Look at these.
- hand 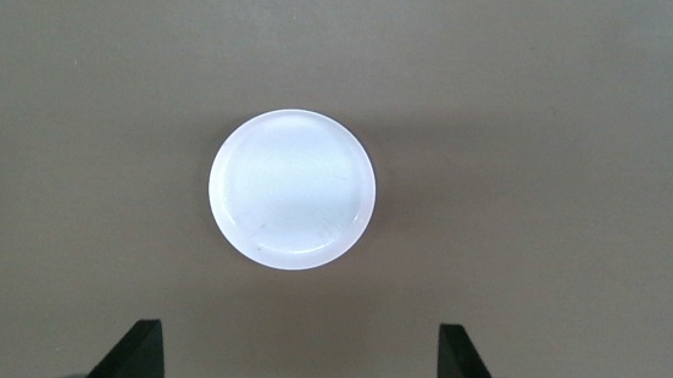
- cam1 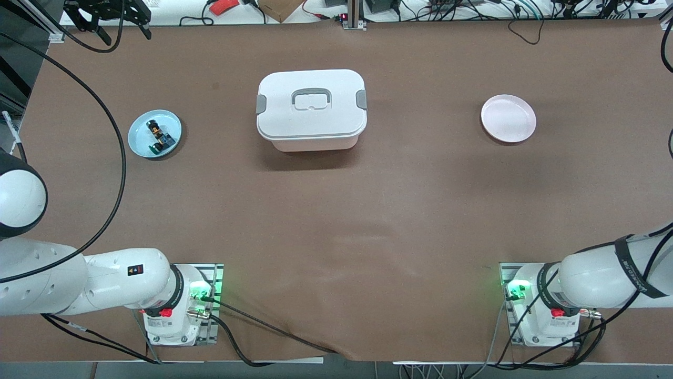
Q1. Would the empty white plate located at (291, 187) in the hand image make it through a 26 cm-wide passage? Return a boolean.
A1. true

